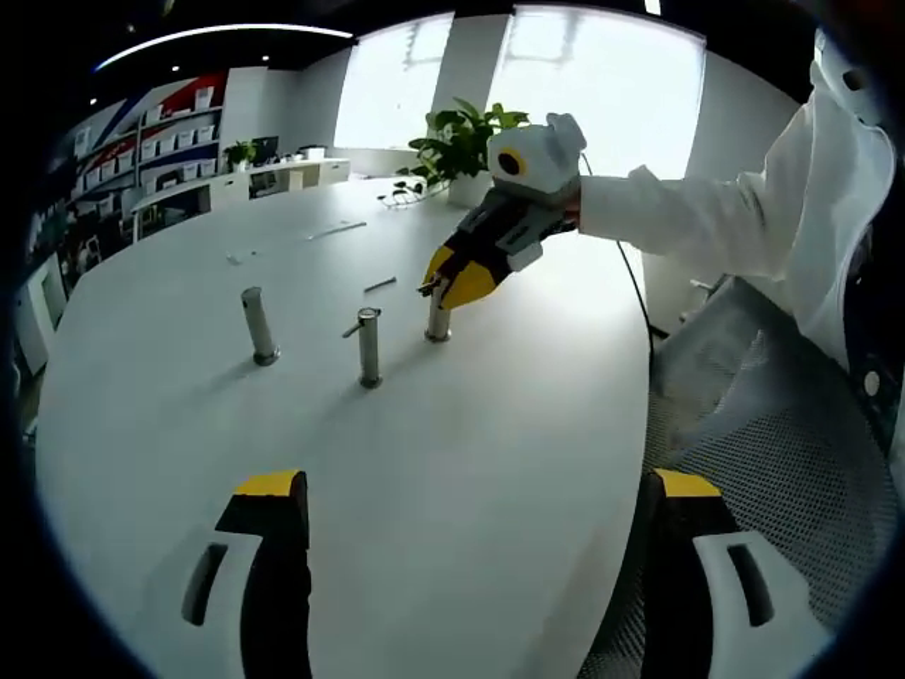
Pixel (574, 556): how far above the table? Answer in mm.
0

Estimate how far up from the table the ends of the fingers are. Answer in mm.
58

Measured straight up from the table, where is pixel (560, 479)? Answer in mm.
0

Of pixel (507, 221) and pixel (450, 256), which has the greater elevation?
pixel (507, 221)

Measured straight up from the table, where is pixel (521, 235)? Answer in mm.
112

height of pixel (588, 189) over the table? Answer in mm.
167

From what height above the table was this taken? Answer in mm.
172

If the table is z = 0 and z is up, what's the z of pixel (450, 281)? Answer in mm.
66

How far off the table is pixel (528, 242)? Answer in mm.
110

